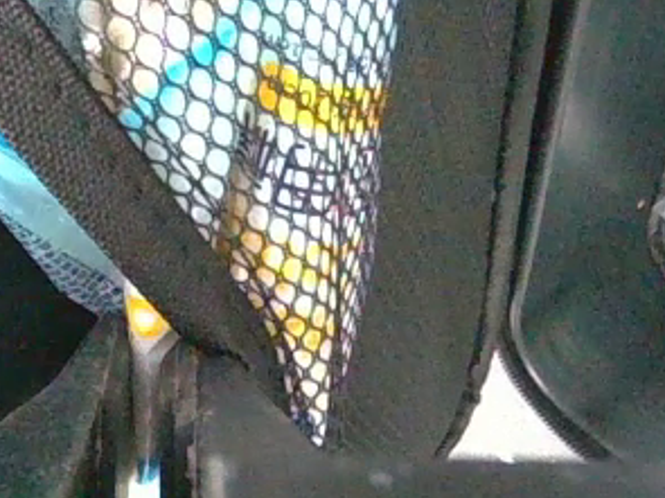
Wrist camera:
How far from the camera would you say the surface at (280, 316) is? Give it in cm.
13.1 cm.
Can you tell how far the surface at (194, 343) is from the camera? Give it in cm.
11.9 cm.
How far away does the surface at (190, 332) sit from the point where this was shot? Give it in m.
0.116 m.
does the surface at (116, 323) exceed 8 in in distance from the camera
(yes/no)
No.
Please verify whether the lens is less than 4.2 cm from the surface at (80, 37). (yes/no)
No.
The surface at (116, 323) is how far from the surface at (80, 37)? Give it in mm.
49 mm.
